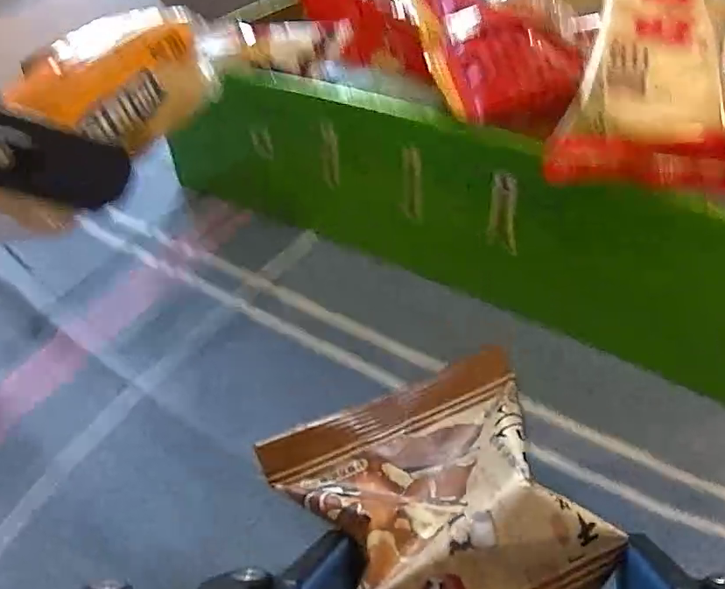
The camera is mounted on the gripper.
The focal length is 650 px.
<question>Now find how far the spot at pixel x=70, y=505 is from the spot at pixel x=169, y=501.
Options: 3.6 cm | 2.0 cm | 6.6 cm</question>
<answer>3.6 cm</answer>
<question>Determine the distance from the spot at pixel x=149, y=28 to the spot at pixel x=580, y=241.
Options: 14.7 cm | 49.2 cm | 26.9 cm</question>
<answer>14.7 cm</answer>
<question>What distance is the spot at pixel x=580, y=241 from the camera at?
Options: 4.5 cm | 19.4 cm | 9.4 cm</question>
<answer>19.4 cm</answer>
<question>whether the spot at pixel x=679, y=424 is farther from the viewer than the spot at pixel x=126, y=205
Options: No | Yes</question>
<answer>No</answer>
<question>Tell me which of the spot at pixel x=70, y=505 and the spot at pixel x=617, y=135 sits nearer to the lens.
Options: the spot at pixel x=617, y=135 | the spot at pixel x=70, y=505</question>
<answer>the spot at pixel x=617, y=135</answer>
